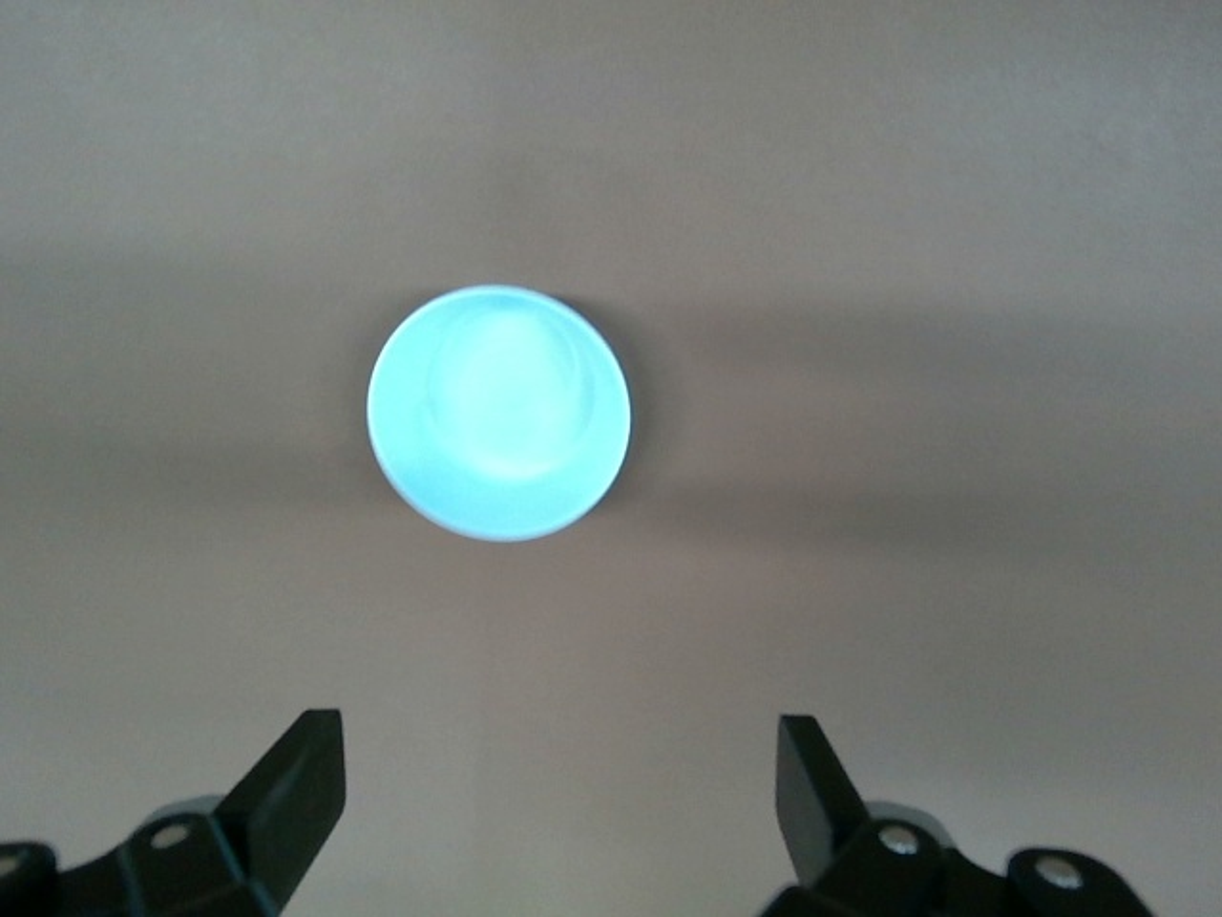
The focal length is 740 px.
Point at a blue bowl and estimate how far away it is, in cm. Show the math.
Location: (501, 411)
Edge pixels: (367, 413), (631, 413)
Apparent size = 631 - 367 = 264 px
Real size: about 12.2 cm
Distance from the camera = focal length * real size / apparent size = 740 * 12.2 / 264 = 34.2 cm
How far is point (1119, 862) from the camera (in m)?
0.478
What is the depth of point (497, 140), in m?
0.337
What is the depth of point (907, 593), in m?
0.415
